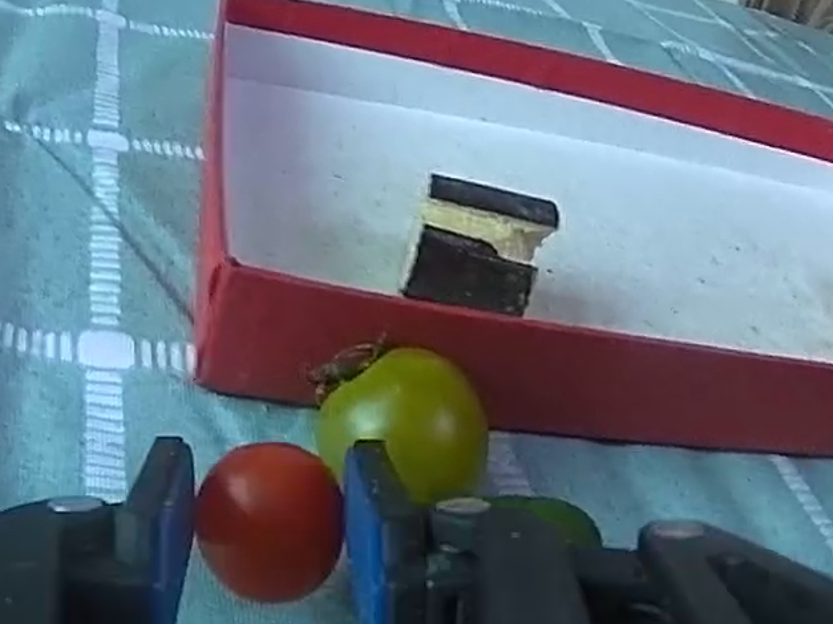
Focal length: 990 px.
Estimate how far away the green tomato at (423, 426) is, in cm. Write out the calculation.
Actual size ≈ 3.5 cm
Opposite edges: (316, 412), (489, 436)
Apparent size = √((489 − 316)² + (436 − 412)²) = 175 px
Depth = focal length × actual size / apparent size = 990 × 3.5 / 175 = 19.8 cm
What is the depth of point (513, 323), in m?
0.206
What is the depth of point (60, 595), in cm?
8.3
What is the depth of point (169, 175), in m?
0.299
